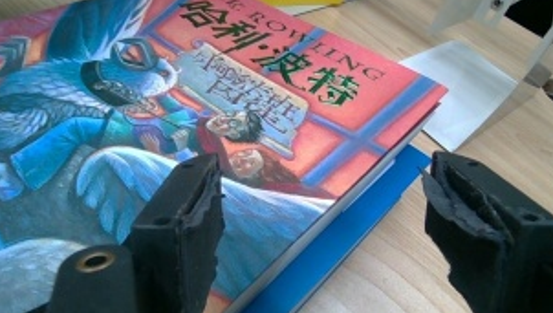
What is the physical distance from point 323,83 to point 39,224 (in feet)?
0.397

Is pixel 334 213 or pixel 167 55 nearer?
pixel 334 213

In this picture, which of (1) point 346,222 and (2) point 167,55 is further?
(2) point 167,55

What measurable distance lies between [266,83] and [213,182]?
0.310 feet

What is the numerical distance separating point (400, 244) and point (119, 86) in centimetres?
15.3

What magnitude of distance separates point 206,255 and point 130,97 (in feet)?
0.341

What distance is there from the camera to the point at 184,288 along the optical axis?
2.78 inches

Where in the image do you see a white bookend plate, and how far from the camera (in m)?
(467, 92), 0.301 m

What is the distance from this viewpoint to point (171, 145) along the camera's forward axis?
0.150m

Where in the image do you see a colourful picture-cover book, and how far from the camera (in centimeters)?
[132, 116], 15.8 centimeters

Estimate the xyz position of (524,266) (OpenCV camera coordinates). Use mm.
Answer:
(43, 19, 67)

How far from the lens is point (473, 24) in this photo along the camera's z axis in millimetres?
389

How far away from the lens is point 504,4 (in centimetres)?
32.6

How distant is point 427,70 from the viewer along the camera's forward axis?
0.311 metres

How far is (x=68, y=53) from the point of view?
17.6 centimetres

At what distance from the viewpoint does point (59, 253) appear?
0.390 ft

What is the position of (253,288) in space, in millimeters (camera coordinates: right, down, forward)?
(-7, 41, 124)

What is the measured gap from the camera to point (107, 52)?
18.2 centimetres

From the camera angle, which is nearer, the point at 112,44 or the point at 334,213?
the point at 334,213
